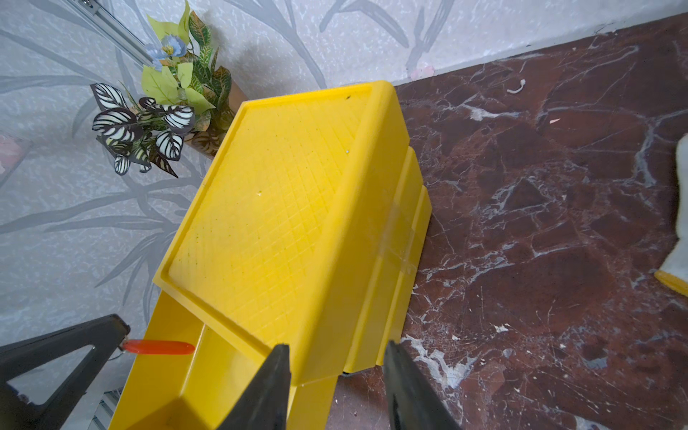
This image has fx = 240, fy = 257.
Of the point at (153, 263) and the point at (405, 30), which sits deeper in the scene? The point at (153, 263), I'd say.
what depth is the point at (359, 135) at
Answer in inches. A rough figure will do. The depth is 7 in.
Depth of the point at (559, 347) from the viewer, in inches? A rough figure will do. Roughly 10 in.
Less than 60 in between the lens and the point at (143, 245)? yes
